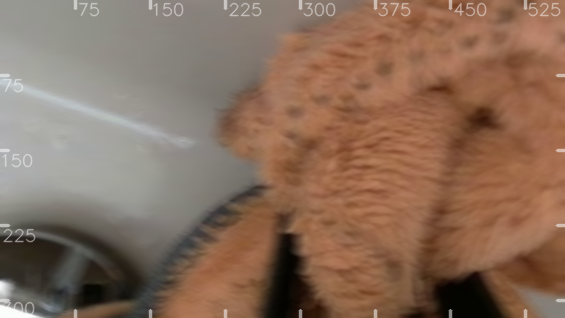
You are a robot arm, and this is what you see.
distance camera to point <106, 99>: 18 cm
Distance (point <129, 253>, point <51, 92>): 5 cm
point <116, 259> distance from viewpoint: 18 cm
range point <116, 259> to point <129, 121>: 4 cm
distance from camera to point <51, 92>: 18 cm
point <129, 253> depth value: 18 cm
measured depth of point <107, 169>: 18 cm
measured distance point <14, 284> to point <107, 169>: 4 cm
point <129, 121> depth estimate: 18 cm
